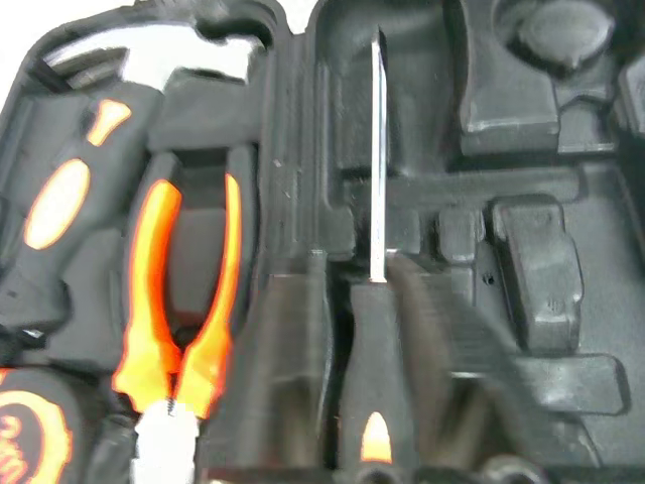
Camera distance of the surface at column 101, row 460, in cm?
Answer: 13.2 cm, roughly.
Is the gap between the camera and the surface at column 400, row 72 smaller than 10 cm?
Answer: No.
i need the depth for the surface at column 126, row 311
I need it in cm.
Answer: Depth: 14.3 cm.
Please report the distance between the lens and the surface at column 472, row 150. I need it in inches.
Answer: Roughly 5.9 in from the viewpoint.
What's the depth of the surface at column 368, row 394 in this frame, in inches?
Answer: Approximately 4.9 in.
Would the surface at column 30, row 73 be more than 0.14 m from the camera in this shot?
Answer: Yes.
